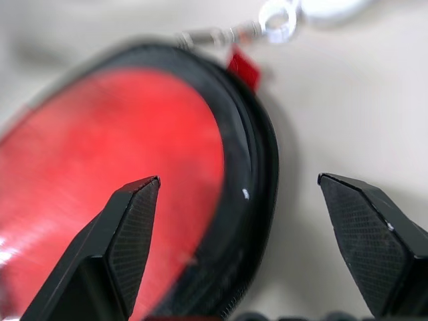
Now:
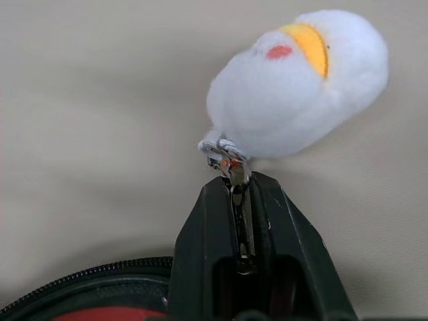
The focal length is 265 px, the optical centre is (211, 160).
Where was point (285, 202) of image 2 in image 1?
on the gripper
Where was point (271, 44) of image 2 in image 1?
out of view
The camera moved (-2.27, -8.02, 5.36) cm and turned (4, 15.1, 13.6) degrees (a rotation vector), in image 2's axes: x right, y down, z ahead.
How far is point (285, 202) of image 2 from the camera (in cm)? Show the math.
Same point in image 1: it moves with the camera, so can't triangulate
Estimated depth ≈ 7.4 cm
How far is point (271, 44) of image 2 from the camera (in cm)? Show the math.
Same point in image 1: out of view, so can't triangulate
Estimated depth ≈ 7.9 cm
